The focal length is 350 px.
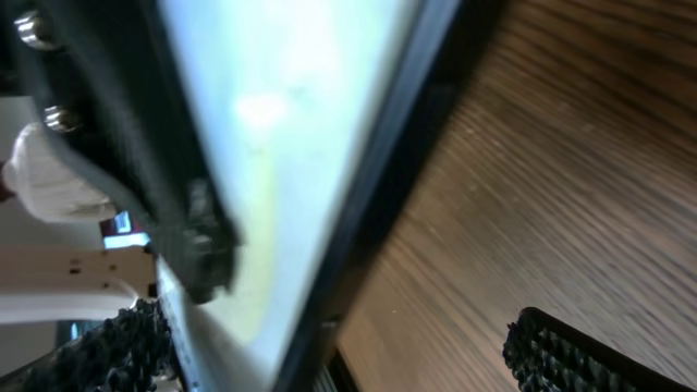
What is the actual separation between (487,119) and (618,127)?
0.056 m

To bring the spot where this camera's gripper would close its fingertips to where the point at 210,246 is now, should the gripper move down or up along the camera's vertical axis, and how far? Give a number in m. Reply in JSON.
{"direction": "up", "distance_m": 0.027}

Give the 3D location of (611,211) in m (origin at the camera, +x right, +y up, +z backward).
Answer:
(0.097, -0.006, -0.128)

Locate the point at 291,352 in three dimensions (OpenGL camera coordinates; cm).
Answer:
(-0.7, -2.1, -4.8)

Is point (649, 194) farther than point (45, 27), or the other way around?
point (649, 194)

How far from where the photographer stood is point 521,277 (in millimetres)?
164

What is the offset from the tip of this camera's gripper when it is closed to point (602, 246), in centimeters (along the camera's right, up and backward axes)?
(9.7, 1.5, -3.7)

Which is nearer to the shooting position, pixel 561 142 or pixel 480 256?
pixel 561 142

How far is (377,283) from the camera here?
278mm

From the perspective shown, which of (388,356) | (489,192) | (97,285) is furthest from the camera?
(97,285)

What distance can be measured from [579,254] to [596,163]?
0.120 ft

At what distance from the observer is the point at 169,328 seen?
9.6 cm

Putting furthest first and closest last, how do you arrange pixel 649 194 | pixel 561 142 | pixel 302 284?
pixel 561 142
pixel 649 194
pixel 302 284

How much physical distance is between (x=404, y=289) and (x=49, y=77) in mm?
220

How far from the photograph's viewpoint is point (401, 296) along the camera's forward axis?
0.252 m

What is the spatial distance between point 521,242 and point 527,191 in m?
0.024

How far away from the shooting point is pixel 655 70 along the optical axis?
0.368 feet

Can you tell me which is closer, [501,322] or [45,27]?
[45,27]

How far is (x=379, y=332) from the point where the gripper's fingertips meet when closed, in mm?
206

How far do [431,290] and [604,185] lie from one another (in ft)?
0.391

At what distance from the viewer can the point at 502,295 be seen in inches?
6.88

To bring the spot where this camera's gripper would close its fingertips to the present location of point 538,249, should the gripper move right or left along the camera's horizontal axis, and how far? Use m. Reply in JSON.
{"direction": "right", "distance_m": 0.085}

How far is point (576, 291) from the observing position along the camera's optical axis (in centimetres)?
14.2

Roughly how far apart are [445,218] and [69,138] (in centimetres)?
17.3

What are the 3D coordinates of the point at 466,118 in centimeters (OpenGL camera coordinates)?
(6.2, 3.9, -18.1)

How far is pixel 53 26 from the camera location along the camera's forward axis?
0.073 metres

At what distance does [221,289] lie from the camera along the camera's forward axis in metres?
0.063
